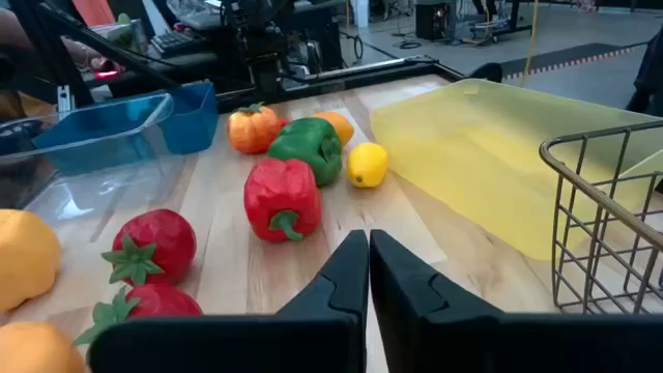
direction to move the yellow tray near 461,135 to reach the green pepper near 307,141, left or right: left
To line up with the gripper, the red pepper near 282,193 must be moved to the right in this image.
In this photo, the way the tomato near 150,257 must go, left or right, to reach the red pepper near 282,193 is right.
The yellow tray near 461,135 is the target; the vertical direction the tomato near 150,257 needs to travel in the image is up.
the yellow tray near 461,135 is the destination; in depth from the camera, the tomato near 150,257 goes farther
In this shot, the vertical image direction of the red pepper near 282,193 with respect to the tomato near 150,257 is up.
